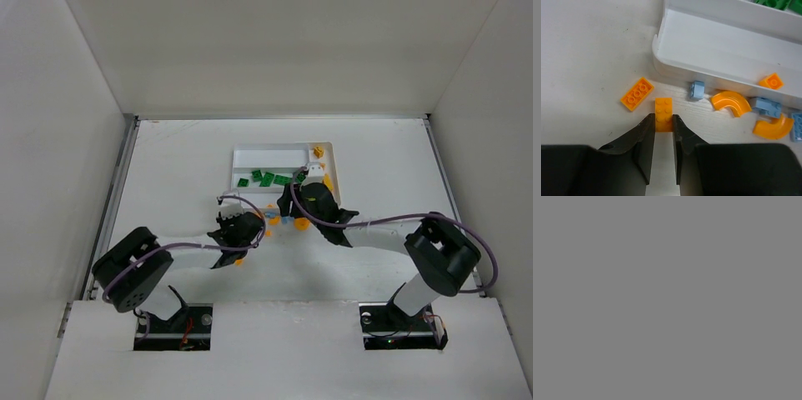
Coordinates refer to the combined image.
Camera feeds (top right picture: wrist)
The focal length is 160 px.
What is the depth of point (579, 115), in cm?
15.6
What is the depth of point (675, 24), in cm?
17.3
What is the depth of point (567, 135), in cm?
15.3
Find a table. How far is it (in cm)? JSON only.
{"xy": [590, 49], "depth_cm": 16.4}
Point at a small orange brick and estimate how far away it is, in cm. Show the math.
Position in the image: (664, 112)
Edges: (663, 97), (663, 131)
Apparent size = 131 − 97 = 34 px
True size ≈ 3.2 cm
Depth = focal length × true size ÷ apparent size = 160 × 3.2 ÷ 34 = 15.1 cm
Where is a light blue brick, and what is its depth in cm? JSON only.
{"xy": [696, 90], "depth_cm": 15.4}
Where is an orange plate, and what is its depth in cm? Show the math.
Position in the image: (638, 94)
Edges: (625, 106), (649, 82)
Apparent size = √((649 − 625)² + (106 − 82)²) = 34 px
True size ≈ 3.3 cm
Depth = focal length × true size ÷ apparent size = 160 × 3.3 ÷ 34 = 15.5 cm
